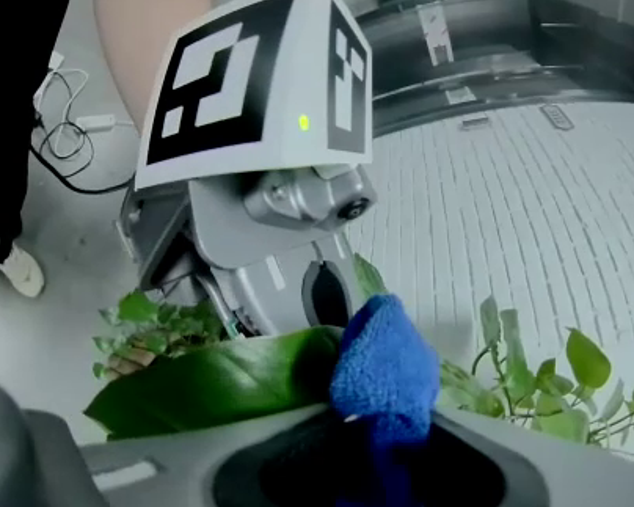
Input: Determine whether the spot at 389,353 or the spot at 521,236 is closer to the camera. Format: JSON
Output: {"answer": "spot at 389,353"}
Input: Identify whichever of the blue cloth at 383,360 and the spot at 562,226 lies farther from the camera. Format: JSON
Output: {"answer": "spot at 562,226"}
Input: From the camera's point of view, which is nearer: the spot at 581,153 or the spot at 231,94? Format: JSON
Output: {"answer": "spot at 231,94"}
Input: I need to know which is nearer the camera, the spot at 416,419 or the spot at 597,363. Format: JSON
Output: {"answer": "spot at 416,419"}
